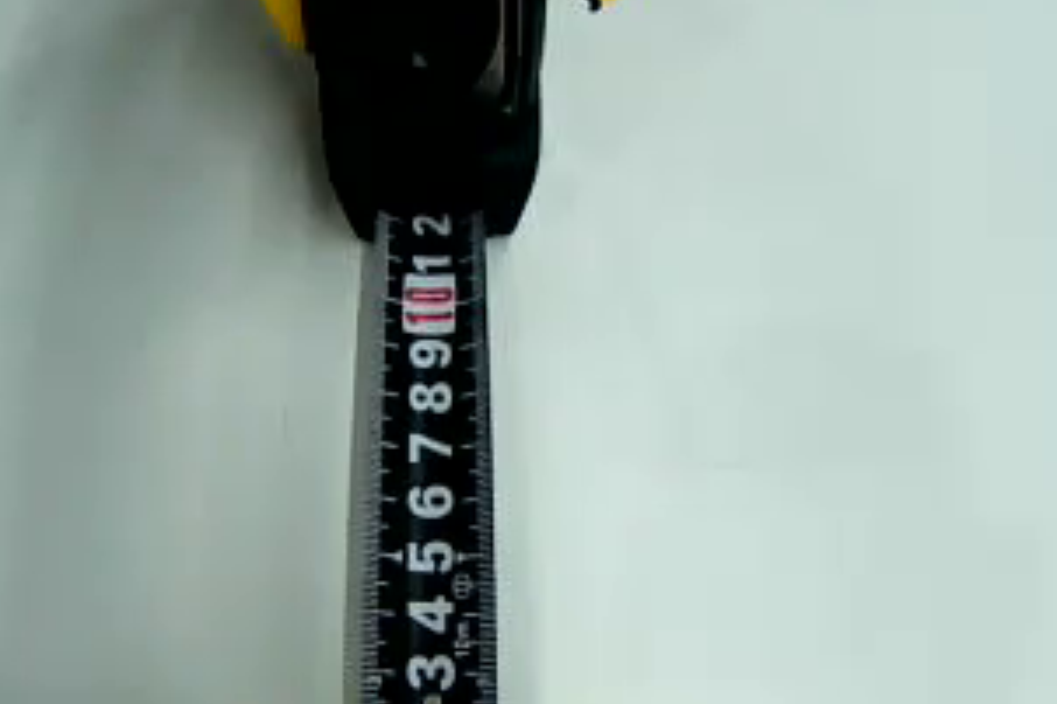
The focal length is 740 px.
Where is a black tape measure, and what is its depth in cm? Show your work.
Position in the image: (421, 492)
Edge pixels: (358, 537), (491, 537)
Size in the image = 491 - 358 = 133 px
Real size ≈ 2.3 cm
Distance from the camera = focal length · real size / size in the image = 740 · 2.3 / 133 = 12.8 cm
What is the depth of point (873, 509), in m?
0.139
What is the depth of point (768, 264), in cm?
16.0
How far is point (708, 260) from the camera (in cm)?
16.0
